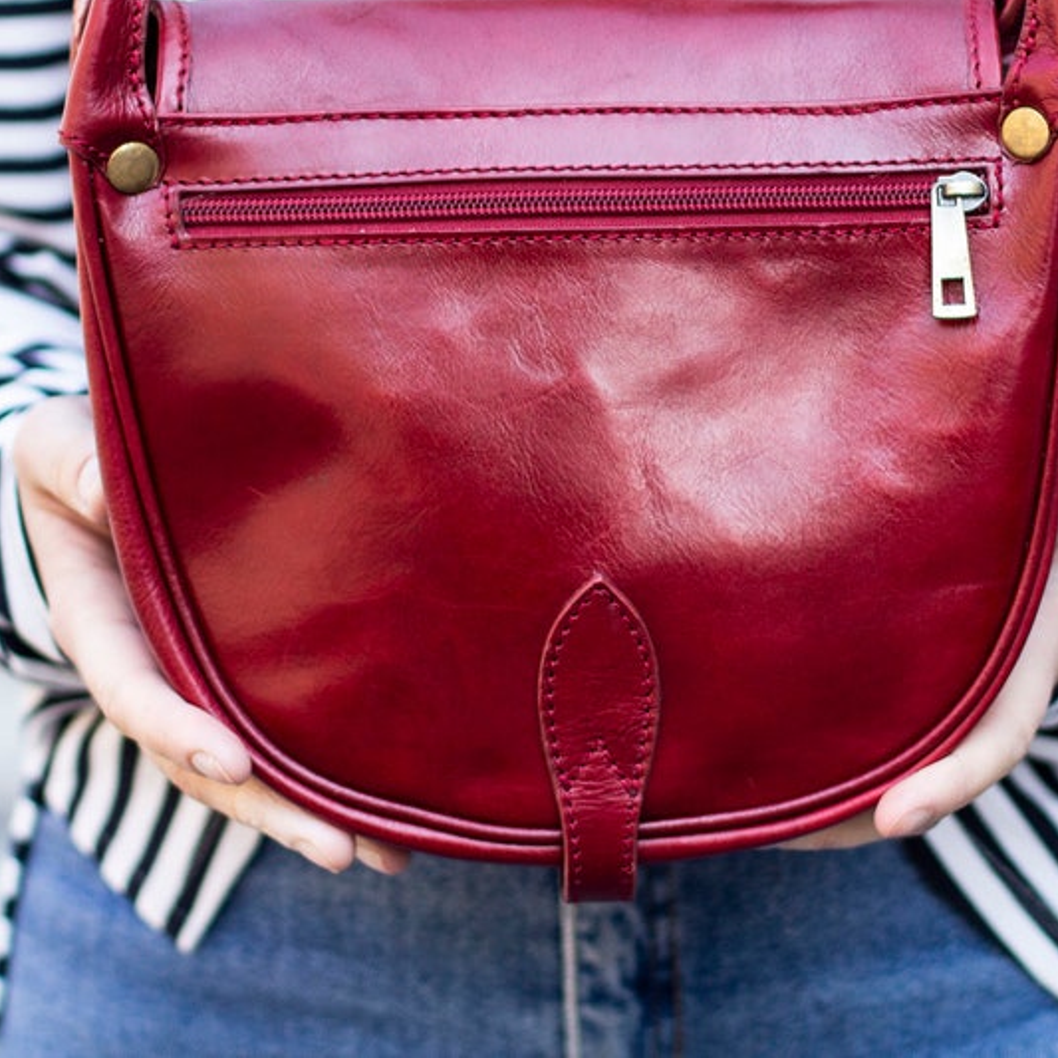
Along the viewing direction, how far away is the red leather handbag near column 580, row 378? (Unit: centimetres)
66.7 cm

Quick one: depth of point column 1049, row 20? (Unit: centimetres)
65.1 cm

What's the z-distance of the burgundy leather flap near column 580, row 50 from the camera? (Unit: centimetres)
67.1 cm

I want to know how far the zipper pocket near column 604, row 211 is from the camera. (Unit: centimetres)
66.4 cm

Can you tell how far point column 399, row 157 is from the camera? (Unit: centimetres)
66.4 cm

What distance is point column 858, row 564 from the camera at? (Unit: centimetres)
67.2 cm

camera to point column 366, row 34 distance pls
(Unit: centimetres)
67.3 cm

How much is the distance from the zipper pocket near column 604, row 211 to the burgundy leather flap near column 580, row 50? (Unit: centimetres)
4.1 cm

